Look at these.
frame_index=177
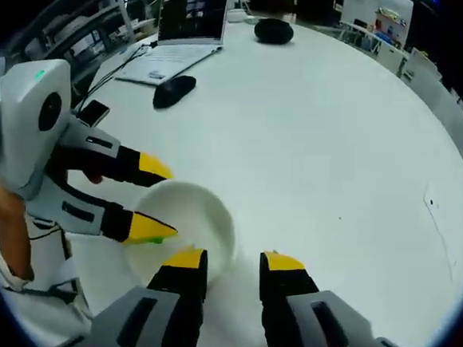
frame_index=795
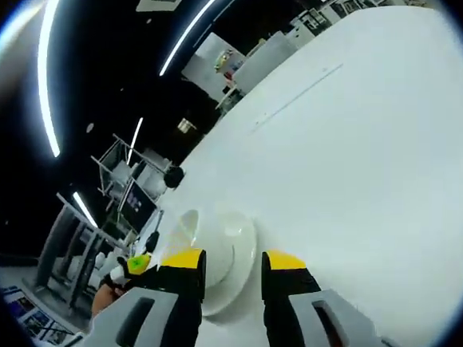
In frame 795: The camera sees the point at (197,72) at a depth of four hundred seventy-eight centimetres.
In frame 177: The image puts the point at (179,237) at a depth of thirteen centimetres.
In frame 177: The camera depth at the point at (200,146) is twenty-four centimetres.
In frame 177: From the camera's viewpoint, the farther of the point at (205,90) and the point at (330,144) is the point at (205,90).
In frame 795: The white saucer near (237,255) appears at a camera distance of eighteen centimetres.
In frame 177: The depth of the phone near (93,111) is thirty-three centimetres.
